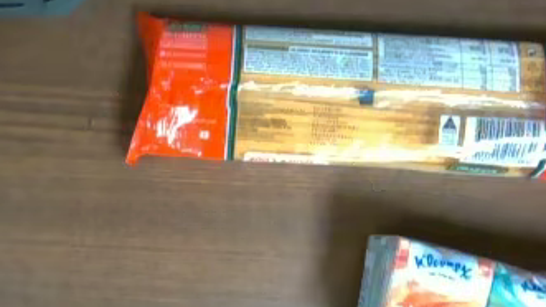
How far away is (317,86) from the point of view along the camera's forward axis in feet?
1.06

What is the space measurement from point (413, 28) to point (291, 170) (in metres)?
0.12

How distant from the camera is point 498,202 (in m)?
0.37

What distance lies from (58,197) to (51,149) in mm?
32

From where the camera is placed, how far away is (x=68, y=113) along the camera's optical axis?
0.34 m

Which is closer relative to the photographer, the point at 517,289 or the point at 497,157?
the point at 517,289

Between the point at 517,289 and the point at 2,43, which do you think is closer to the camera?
the point at 517,289

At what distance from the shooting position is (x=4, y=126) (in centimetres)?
32.8

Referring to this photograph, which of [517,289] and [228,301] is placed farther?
[228,301]

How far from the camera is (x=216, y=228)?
0.34 m

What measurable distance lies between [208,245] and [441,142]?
0.494ft

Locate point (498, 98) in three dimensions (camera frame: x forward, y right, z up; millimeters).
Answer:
(336, 126, 31)

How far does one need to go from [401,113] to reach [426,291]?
0.10m

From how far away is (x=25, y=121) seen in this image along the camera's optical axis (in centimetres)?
33.0

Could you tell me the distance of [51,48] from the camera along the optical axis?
1.109 feet

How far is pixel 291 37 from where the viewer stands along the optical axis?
1.075 feet

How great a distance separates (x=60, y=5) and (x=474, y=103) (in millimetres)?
251

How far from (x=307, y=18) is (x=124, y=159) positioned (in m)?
0.15

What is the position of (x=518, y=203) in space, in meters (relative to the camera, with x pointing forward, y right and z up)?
(0.370, 0.152, -0.032)

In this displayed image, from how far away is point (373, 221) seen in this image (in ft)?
1.17

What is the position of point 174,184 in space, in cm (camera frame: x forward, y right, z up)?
(34.0, -6.4, -2.0)
